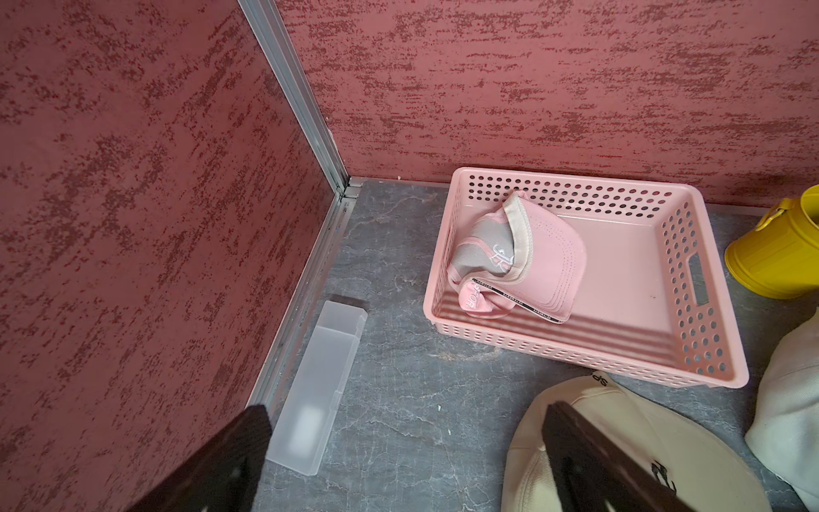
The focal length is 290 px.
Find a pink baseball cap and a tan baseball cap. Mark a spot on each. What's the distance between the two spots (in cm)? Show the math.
Pink baseball cap: pixel (538, 285), depth ≈ 42.4 cm
Tan baseball cap: pixel (681, 454), depth ≈ 31.5 cm
Offset in the image plane ≈ 19.4 cm
Depth offset = 42.4 - 31.5 = 10.9 cm
Distance = sqrt(offset in the image plane^2 + depth offset^2) = sqrt(19.4^2 + 10.9^2) = 22.3 cm
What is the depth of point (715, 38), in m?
0.319
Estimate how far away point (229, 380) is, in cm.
43.8
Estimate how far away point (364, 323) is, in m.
0.457
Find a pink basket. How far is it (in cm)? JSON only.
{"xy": [649, 326], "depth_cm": 39.8}
